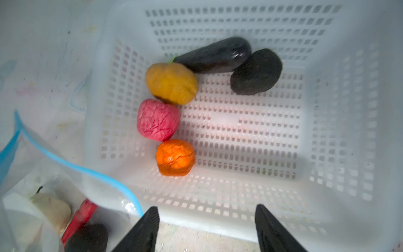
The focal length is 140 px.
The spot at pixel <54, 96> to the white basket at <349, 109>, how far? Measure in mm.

555 millimetres

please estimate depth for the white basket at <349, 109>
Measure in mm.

179 millimetres

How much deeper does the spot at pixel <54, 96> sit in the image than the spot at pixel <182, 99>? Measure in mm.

94 millimetres

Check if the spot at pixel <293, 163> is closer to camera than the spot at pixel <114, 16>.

nope

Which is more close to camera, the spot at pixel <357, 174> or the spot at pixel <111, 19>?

the spot at pixel <357, 174>

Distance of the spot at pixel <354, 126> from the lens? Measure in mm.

172 millimetres

